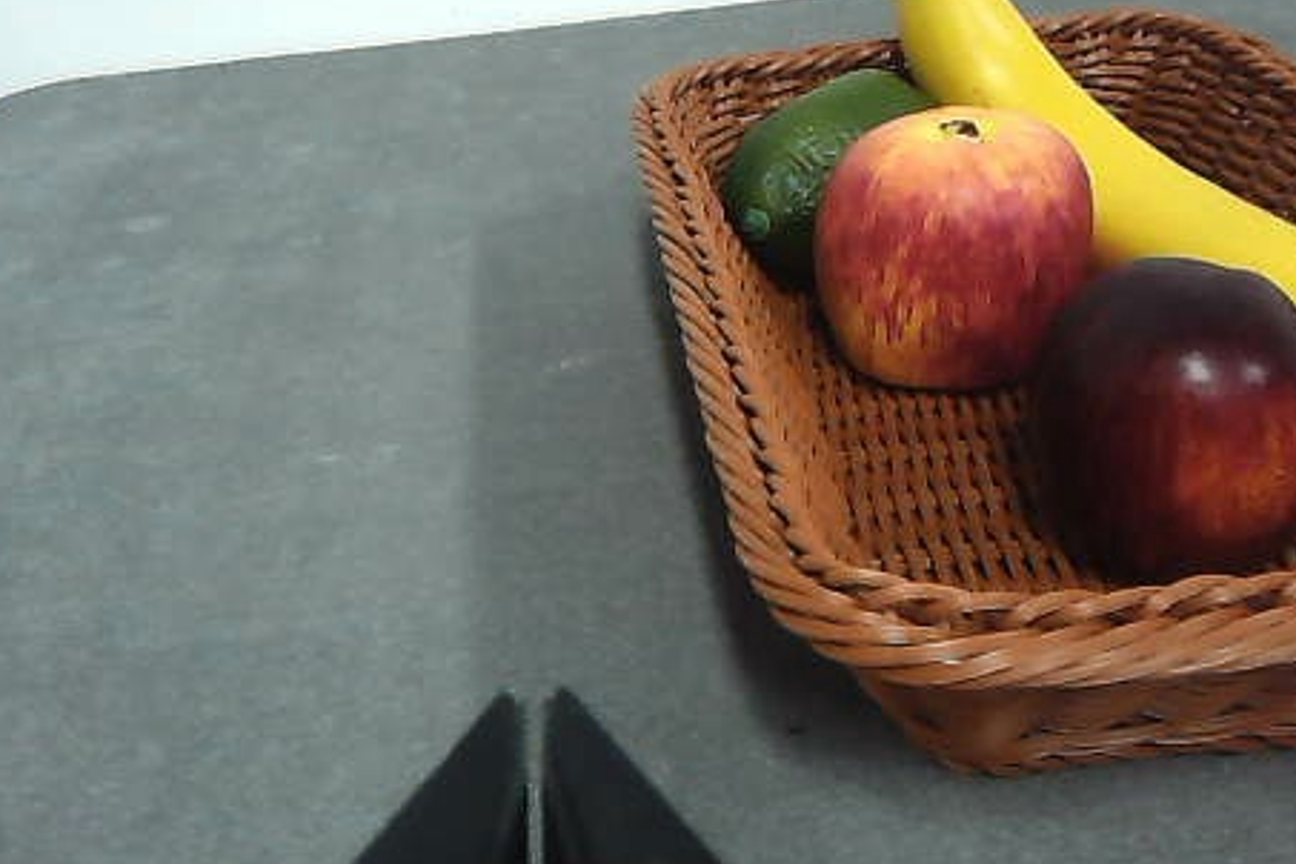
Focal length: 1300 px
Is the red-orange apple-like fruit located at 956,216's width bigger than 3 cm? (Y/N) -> Y
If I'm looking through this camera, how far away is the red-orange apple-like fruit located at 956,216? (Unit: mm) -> From where the picture was taken, the red-orange apple-like fruit located at 956,216 is about 314 mm away.
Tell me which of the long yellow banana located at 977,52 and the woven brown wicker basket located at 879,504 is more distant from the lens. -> Between the long yellow banana located at 977,52 and the woven brown wicker basket located at 879,504, the object deeper in the scene is the long yellow banana.
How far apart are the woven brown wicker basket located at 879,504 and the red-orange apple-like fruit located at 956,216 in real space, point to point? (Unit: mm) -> The woven brown wicker basket located at 879,504 and the red-orange apple-like fruit located at 956,216 are 72 mm apart.
